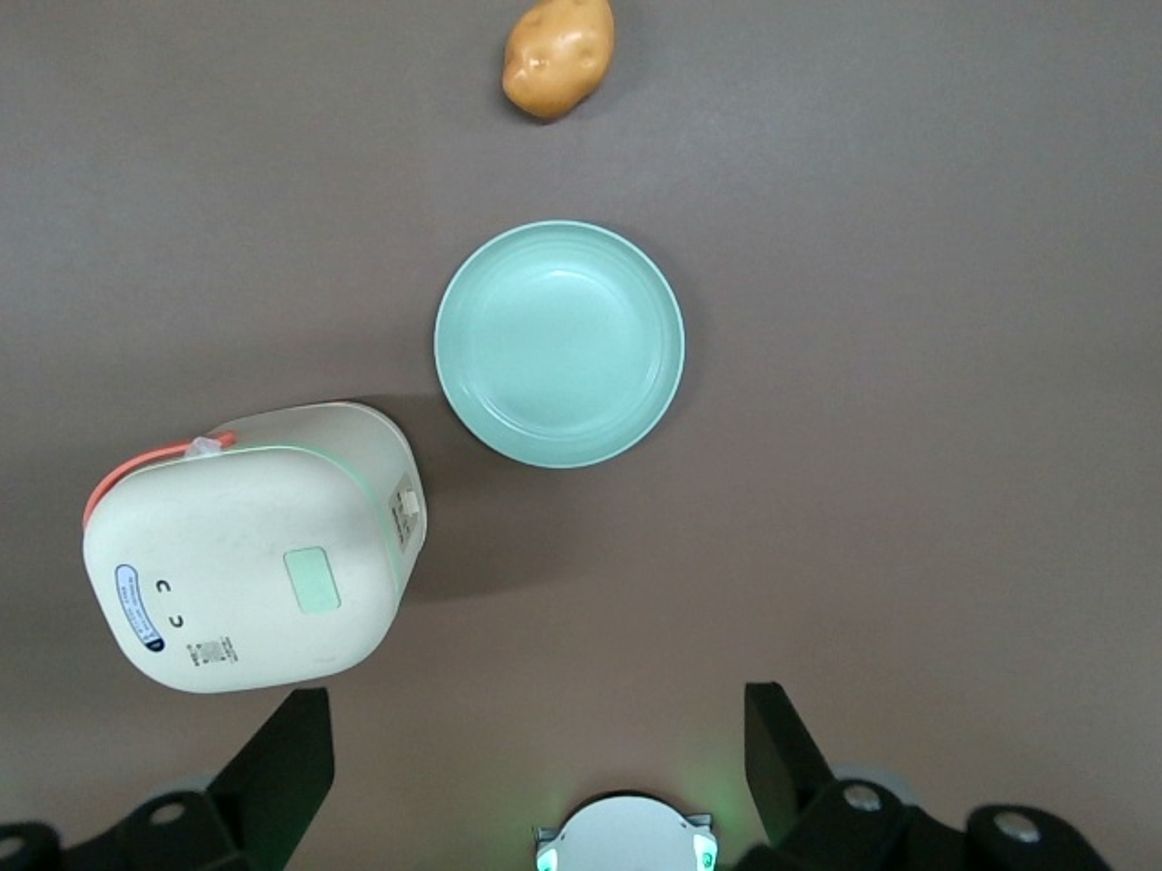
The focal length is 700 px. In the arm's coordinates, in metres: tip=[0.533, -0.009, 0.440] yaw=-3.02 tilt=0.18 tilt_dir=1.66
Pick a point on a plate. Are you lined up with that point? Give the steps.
Plate: pixel (558, 322)
Spot straight below the gripper: (580, 340)
Gap right in the picture: about -0.018 m
Gap up in the picture: about 0.015 m
Picture right, in the arm's axes = (cos(yaw), sin(yaw)) = (cos(-3.02), sin(-3.02)) = (-0.993, -0.121)
Picture up, in the arm's axes = (-sin(yaw), cos(yaw)) = (0.121, -0.993)
Move = gap right * picture right + gap up * picture up = -0.018 * (-0.993, -0.121) + 0.015 * (0.121, -0.993) = (0.020, -0.013) m
Target = tip + move = (0.533, -0.009) + (0.020, -0.013) = (0.553, -0.022) m
Distance to move = sqrt(0.020^2 + (-0.013)^2) = 0.024 m
Lined up (within 0.02 m)? 0.024 >= 0.02, so no
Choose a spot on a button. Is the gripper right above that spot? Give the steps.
Button: pixel (309, 567)
Spot straight below the gripper: (580, 340)
Gap right in the picture: about -0.169 m
Gap up in the picture: about -0.107 m
Picture right, in the arm's axes = (cos(yaw), sin(yaw)) = (cos(-3.02), sin(-3.02)) = (-0.993, -0.121)
Picture up, in the arm's axes = (-sin(yaw), cos(yaw)) = (0.121, -0.993)
Move = gap right * picture right + gap up * picture up = -0.169 * (-0.993, -0.121) + (-0.107) * (0.121, -0.993) = (0.155, 0.127) m
Target = tip + move = (0.533, -0.009) + (0.155, 0.127) = (0.688, 0.118) m
Distance to move = sqrt(0.155^2 + 0.127^2) = 0.200 m
Lined up (within 0.02 m)? 0.200 >= 0.02, so no
